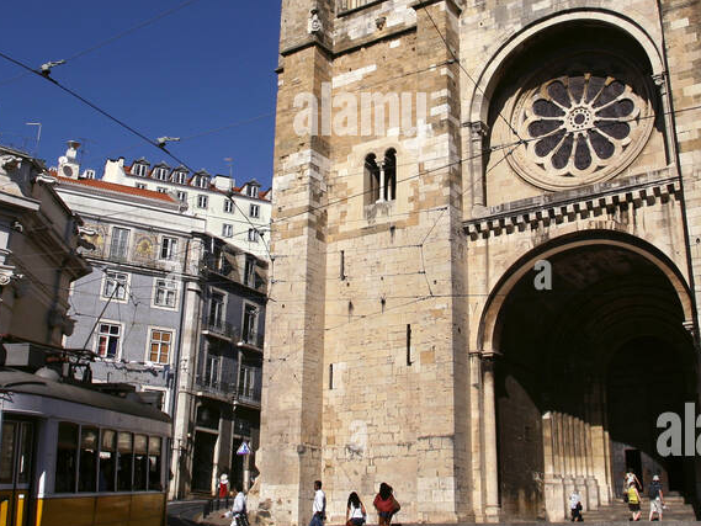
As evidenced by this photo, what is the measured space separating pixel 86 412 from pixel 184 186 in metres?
39.7

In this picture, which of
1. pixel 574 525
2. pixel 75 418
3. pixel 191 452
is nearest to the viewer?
pixel 75 418

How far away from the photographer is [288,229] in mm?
20519

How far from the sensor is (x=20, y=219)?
15.8 metres

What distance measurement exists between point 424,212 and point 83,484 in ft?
37.2

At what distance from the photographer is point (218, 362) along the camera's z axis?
124 ft

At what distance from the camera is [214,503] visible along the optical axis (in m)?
29.4

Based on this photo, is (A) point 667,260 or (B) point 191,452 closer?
(A) point 667,260

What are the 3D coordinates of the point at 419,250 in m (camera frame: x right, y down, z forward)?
(1.63, -0.33, 19.08)

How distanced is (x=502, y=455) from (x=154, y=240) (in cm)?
2318

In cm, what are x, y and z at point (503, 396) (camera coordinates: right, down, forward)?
(353, 302, 1901)

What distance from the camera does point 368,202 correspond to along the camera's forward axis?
20558 millimetres

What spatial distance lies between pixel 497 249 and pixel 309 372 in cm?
530

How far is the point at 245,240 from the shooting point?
48.8 meters

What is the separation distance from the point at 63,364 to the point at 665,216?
12.0m

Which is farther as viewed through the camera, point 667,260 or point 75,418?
point 667,260

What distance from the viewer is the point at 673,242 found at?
53.8ft

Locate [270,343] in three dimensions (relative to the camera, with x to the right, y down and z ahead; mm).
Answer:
(-1966, 1911, 20132)

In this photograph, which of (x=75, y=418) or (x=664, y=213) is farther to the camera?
(x=664, y=213)

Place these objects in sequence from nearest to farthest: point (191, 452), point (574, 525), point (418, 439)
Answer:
point (574, 525) < point (418, 439) < point (191, 452)

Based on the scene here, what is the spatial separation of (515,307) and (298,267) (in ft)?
17.5

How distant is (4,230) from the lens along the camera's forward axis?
1533 cm

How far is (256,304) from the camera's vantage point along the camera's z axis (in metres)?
40.9
